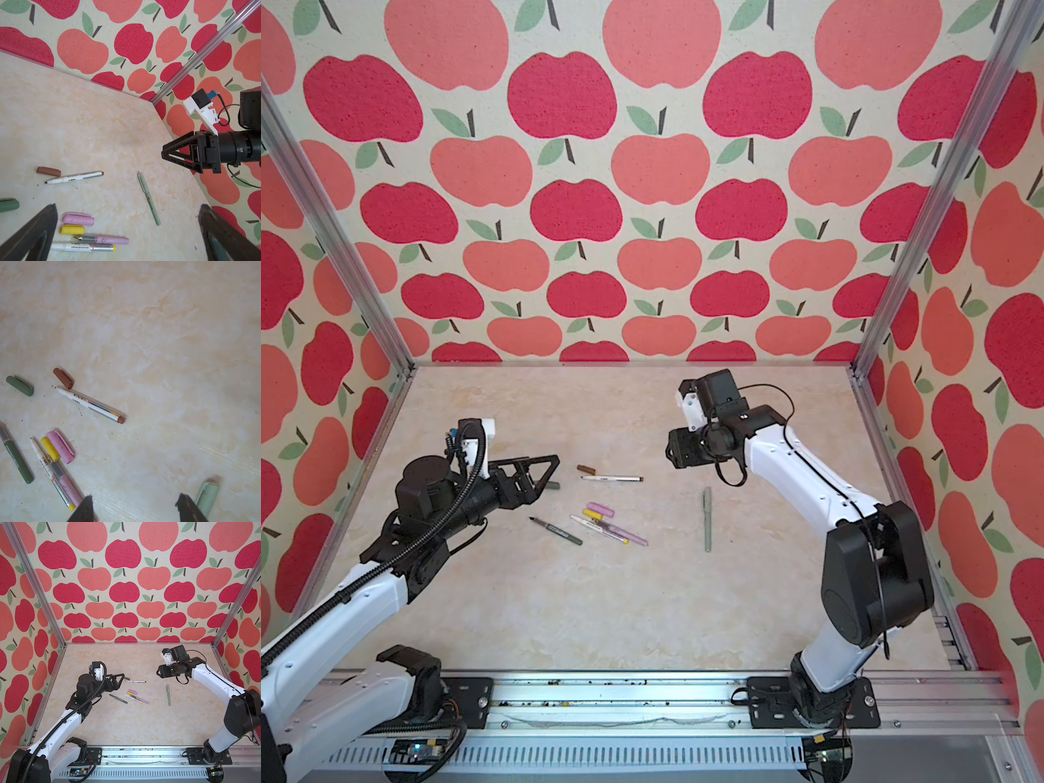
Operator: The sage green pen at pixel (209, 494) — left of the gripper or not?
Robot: no
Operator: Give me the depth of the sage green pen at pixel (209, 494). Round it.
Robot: about 21 centimeters
